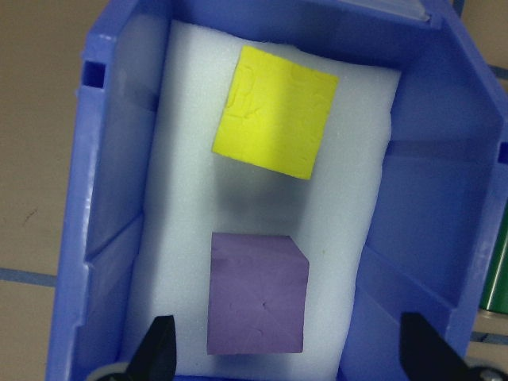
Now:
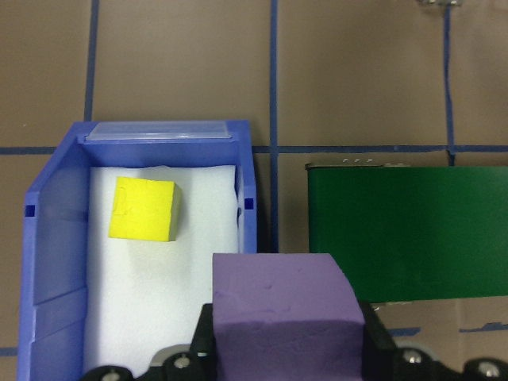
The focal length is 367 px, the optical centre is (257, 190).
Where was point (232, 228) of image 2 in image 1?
[374, 169]
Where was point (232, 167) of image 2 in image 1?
[397, 73]
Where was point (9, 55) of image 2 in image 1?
out of view
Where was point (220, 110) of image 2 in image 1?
out of view
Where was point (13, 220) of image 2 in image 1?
[25, 84]
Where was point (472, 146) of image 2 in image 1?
out of view
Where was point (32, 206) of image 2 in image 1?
[101, 66]
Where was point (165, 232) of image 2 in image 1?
[307, 164]
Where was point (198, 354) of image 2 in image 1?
on the gripper
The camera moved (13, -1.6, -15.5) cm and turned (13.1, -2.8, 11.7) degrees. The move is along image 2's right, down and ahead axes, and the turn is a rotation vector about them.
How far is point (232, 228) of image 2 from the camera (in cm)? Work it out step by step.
Same point in image 1: (374, 169)
Lens distortion: small
Without the rotation = (374, 169) rotated by (-13.1, 2.8, -11.7) degrees = (397, 227)
Disparity in x = 397 - 232 = 165 px
Pixels from centre = 397 - 257 = 140 px
Depth = (focal length × move right - pixels from centre × move ahead) / disparity = (367 × 13 - 140 × (-15.5)) / 165 = (4771 - (-2170)) / 165 = 6941 / 165 = 42.1 cm
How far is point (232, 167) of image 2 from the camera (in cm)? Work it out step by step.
Same point in image 1: (397, 73)
Lens distortion: small
Without the rotation = (397, 73) rotated by (-13.1, 2.8, -11.7) degrees = (392, 132)
Disparity in x = 392 - 232 = 160 px
Pixels from centre = 392 - 257 = 135 px
Depth = (focal length × move right - pixels from centre × move ahead) / disparity = (367 × 13 - 135 × (-15.5)) / 160 = (4771 - (-2092.5)) / 160 = 6863.5 / 160 = 42.9 cm
